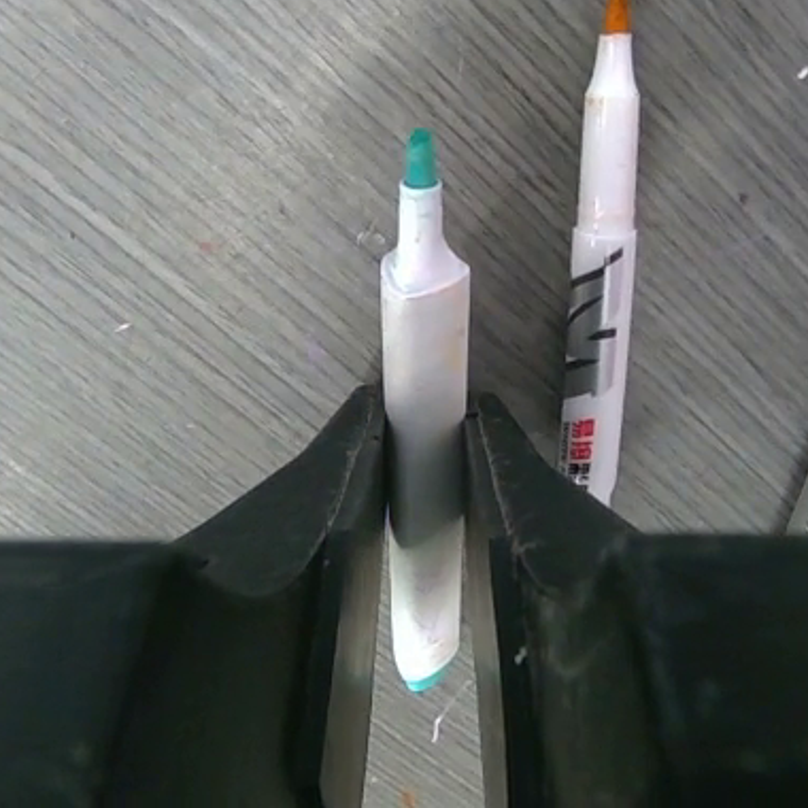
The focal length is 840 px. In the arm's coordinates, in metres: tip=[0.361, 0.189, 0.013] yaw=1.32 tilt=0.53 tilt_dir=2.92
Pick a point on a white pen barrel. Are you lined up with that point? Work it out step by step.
White pen barrel: pixel (424, 317)
Spot straight below the gripper: (425, 407)
Offset right in the image ≈ 0.001 m
Offset up in the image ≈ 0.027 m
Image right, in the arm's axes = (cos(yaw), sin(yaw)) = (cos(1.32), sin(1.32)) = (0.248, 0.969)
Image up, in the arm's axes = (-sin(yaw), cos(yaw)) = (-0.969, 0.248)
Move = offset right · image right + offset up · image up = 0.001 · (0.248, 0.969) + 0.027 · (-0.969, 0.248) = (-0.026, 0.008) m
Goal = tip + move = (0.361, 0.189) + (-0.026, 0.008) = (0.335, 0.197) m
Distance to move = √((-0.026)² + 0.008²) = 0.027 m
Lined up (within 0.02 m)? 0.027 ≥ 0.02, so no
